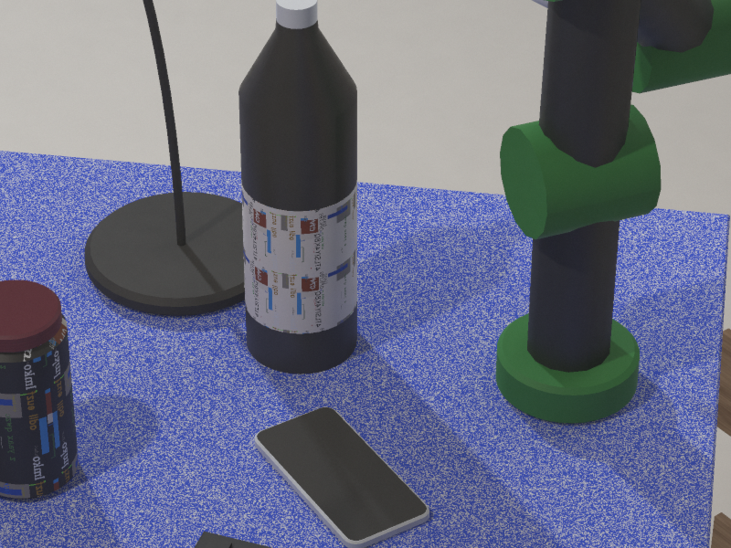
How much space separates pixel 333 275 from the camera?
1.931 metres

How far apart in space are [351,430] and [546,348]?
161mm

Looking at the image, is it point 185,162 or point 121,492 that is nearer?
point 121,492

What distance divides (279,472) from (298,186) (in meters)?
0.213

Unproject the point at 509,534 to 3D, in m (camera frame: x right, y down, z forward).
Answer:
(0.104, 0.188, 1.827)

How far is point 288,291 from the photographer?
1.930 metres

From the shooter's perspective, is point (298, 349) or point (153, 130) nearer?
point (298, 349)

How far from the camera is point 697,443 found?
191.0cm

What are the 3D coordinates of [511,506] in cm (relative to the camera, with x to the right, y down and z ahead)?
(10.7, 17.0, 185.2)

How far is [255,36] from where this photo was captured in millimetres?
4208

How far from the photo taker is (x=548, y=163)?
1802 millimetres

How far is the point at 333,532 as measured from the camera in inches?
71.98

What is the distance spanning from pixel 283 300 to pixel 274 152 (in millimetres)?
135

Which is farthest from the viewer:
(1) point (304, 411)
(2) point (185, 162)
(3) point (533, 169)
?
(2) point (185, 162)

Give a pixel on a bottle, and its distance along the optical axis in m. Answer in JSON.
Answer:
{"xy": [299, 198], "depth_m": 1.878}

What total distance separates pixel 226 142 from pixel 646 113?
669mm

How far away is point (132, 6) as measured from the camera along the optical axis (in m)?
4.286

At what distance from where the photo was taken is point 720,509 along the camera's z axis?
10.693 feet
